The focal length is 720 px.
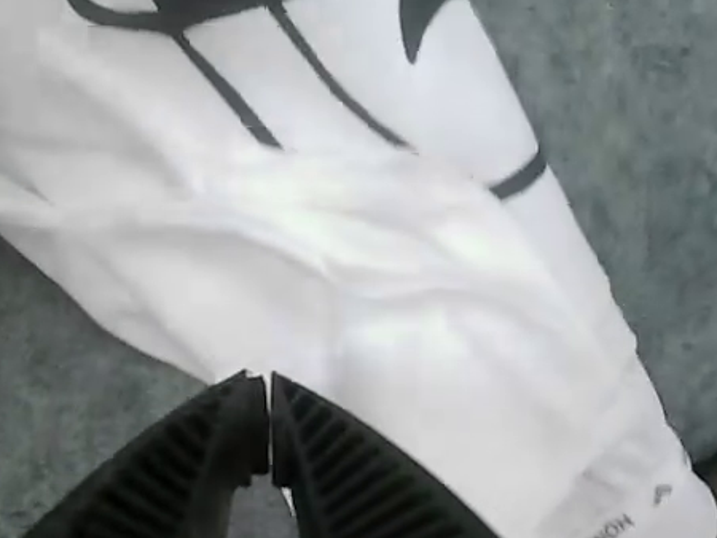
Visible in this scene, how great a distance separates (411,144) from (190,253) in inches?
2.27

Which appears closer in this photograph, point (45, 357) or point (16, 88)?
point (16, 88)

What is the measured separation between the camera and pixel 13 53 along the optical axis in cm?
15.1

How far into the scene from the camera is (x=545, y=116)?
0.18 meters

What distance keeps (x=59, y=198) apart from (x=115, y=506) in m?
0.09

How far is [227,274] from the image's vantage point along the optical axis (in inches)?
6.50

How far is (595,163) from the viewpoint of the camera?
0.18 metres

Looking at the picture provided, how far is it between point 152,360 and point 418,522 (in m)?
0.10

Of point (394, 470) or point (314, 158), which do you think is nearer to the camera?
point (394, 470)

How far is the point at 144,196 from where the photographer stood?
0.524 feet

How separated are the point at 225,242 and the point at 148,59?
0.143 ft

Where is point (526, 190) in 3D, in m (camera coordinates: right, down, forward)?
(0.041, -0.019, 0.180)

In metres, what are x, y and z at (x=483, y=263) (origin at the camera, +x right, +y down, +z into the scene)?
(0.029, -0.001, 0.171)

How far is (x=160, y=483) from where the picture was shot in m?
0.10

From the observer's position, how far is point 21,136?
0.15 metres

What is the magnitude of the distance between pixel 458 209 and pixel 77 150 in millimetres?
87

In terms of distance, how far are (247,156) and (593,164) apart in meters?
0.09

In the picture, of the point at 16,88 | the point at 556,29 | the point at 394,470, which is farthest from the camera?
the point at 556,29

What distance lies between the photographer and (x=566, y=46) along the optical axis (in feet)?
0.57

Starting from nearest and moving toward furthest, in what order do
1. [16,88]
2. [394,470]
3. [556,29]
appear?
[394,470] < [16,88] < [556,29]

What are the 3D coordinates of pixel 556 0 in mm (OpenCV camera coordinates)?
(45, -61, 172)

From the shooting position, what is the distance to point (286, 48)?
6.44 inches

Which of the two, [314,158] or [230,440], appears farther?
[314,158]
